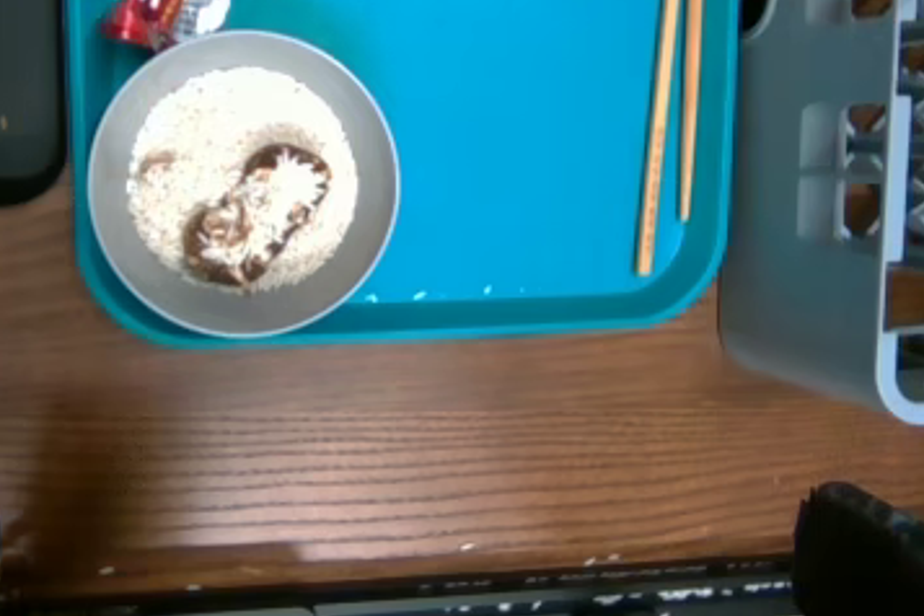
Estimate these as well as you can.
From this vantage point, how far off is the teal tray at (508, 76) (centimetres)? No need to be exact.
About 39 centimetres
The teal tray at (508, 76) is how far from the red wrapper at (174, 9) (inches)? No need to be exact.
About 6 inches
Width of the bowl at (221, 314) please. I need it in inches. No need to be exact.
About 5 inches
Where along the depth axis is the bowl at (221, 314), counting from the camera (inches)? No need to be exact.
About 13 inches
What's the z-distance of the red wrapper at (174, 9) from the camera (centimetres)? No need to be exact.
About 33 centimetres
